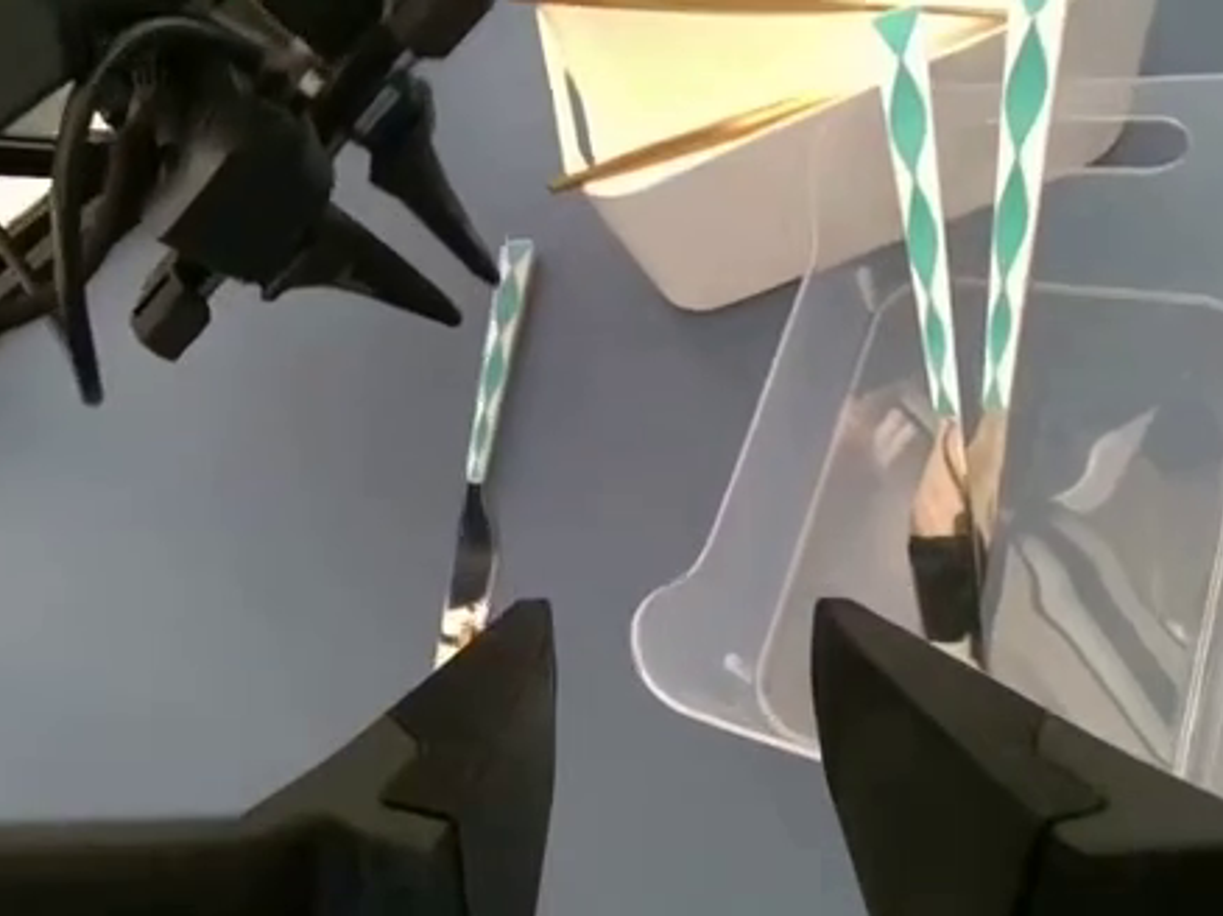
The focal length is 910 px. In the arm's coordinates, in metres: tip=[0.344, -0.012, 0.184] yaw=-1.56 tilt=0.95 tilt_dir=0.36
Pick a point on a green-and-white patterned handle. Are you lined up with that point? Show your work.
Green-and-white patterned handle: at (520, 249)
Where the gripper would land if it went straight down: (914, 855)
Error right in the image ≈ -0.133 m
Error up in the image ≈ 0.272 m
Image right, in the arm's axes = (cos(yaw), sin(yaw)) = (cos(-1.56), sin(-1.56)) = (0.011, -1.000)
Image up, in the arm's axes = (-sin(yaw), cos(yaw)) = (1.000, 0.011)
Move = error right × image right + error up × image up = -0.133 × (0.011, -1.000) + 0.272 × (1.000, 0.011) = (0.271, 0.136) m
Target = tip + move = (0.344, -0.012) + (0.271, 0.136) = (0.615, 0.124) m
Length of the move = √(0.271² + 0.136²) = 0.303 m
Lined up (within 0.02 m)? 0.303 ≥ 0.02, so no
